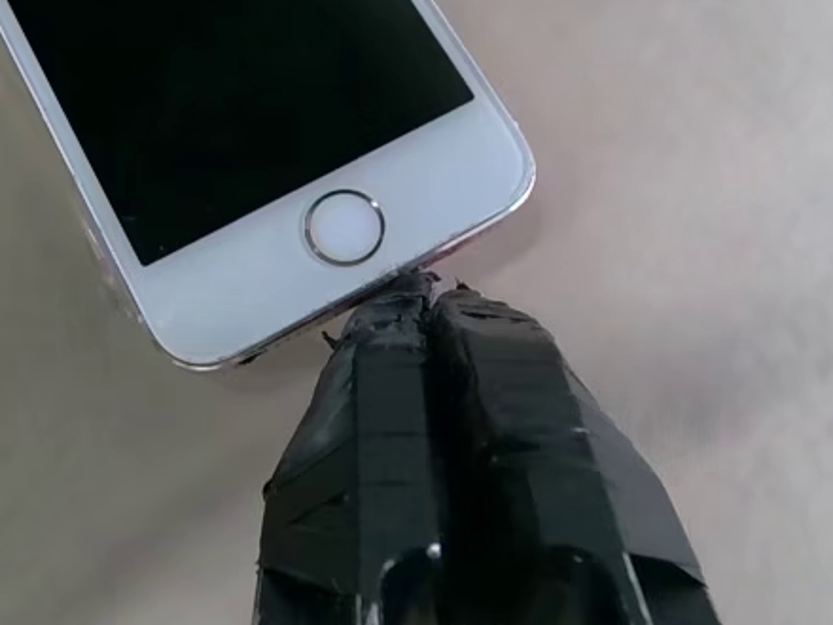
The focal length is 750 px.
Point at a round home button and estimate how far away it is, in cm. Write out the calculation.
Position in the image: (345, 224)
Edges: (305, 228), (385, 228)
Apparent size = 385 - 305 = 80 px
Actual size: about 1.1 cm
Depth = focal length * actual size / apparent size = 750 * 1.1 / 80 = 10.3 cm
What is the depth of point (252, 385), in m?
0.101
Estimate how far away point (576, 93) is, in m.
0.119
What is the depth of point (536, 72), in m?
0.120
